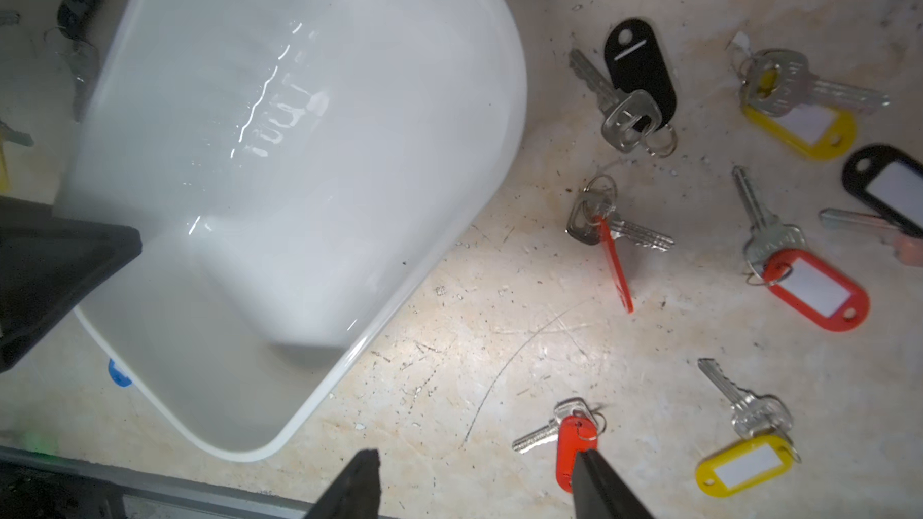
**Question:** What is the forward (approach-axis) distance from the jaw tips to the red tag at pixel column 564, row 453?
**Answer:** 74 millimeters

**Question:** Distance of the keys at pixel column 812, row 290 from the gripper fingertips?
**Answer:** 179 millimeters

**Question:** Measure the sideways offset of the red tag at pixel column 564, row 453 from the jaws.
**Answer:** 57 millimeters right

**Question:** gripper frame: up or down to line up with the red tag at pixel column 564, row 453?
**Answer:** down

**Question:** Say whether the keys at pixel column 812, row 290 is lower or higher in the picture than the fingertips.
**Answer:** higher

